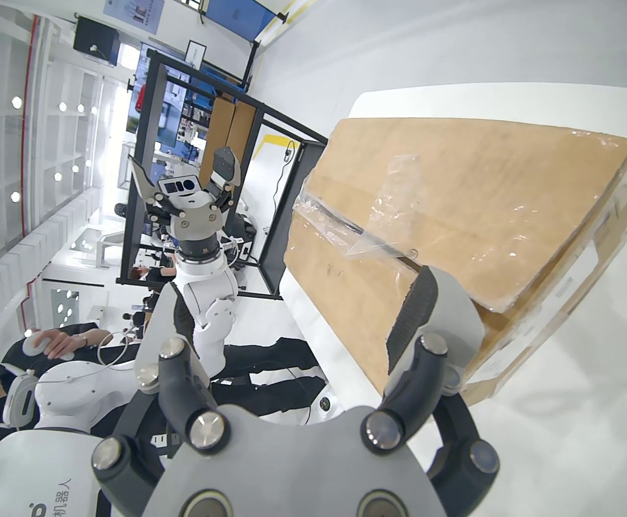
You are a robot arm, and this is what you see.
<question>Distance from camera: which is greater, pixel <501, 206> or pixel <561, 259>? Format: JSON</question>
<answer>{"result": "pixel <501, 206>"}</answer>
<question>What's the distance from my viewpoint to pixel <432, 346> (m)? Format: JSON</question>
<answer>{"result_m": 0.068}</answer>
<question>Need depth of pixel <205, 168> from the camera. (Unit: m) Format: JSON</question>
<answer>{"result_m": 0.840}</answer>
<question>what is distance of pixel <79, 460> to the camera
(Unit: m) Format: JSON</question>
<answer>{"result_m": 0.299}</answer>
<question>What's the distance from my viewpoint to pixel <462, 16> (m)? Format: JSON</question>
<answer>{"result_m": 0.947}</answer>
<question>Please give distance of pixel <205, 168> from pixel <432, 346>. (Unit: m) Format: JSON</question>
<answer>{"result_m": 0.933}</answer>
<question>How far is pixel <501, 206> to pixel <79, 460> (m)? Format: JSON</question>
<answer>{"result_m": 0.565}</answer>
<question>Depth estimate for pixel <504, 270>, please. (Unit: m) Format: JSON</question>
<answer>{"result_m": 0.150}</answer>
